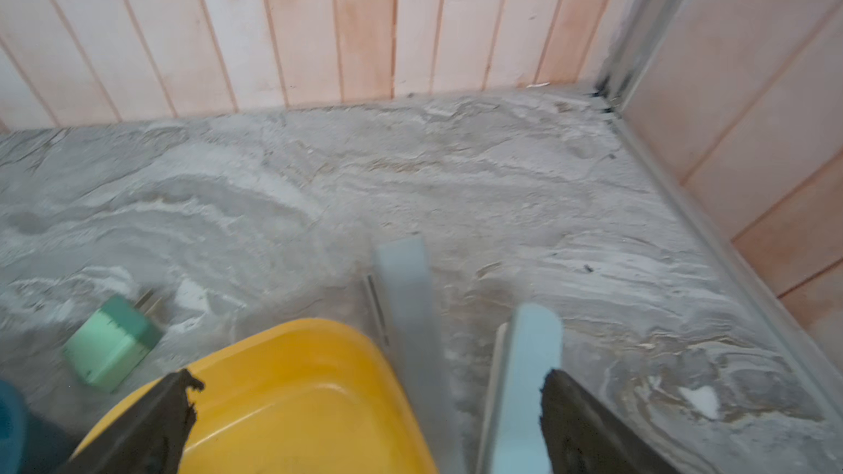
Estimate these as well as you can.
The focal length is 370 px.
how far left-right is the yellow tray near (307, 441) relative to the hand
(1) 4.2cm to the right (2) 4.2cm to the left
2
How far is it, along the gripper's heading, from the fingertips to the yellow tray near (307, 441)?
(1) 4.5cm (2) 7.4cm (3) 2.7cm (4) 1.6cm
2
